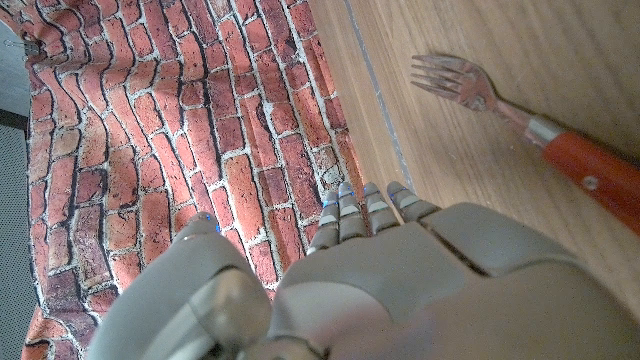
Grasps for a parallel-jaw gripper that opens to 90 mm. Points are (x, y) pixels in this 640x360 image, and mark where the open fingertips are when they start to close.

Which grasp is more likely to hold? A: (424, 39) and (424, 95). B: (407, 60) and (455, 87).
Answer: A

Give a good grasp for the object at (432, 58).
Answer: [[431, 103], [433, 37]]

